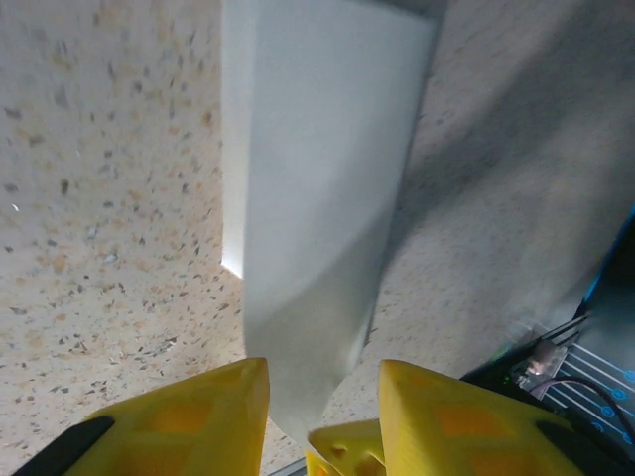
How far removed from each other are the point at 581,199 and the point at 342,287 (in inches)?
12.35

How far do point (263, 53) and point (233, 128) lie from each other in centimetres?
2.7

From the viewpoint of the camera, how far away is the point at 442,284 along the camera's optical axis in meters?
0.276

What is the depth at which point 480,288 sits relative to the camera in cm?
32.3

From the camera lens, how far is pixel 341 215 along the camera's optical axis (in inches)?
7.29

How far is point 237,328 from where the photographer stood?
0.175 metres

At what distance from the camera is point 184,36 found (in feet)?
0.369

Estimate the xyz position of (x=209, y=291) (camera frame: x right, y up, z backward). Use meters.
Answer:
(-0.044, -0.022, -0.157)

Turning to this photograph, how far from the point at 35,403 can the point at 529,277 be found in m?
0.400

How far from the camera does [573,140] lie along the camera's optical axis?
12.29 inches

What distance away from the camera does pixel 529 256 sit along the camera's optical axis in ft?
1.183

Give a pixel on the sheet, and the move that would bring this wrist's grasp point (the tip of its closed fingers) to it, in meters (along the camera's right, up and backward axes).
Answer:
(317, 198), offset (-0.001, 0.051, -0.078)

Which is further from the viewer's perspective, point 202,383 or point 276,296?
point 276,296

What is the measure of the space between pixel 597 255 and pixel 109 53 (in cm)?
60.5

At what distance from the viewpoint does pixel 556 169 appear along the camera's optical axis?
314 millimetres

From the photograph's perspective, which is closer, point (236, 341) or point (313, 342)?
point (236, 341)

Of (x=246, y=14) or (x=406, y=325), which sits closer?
(x=246, y=14)

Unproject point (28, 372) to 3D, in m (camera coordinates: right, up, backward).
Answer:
(-0.096, -0.045, -0.126)
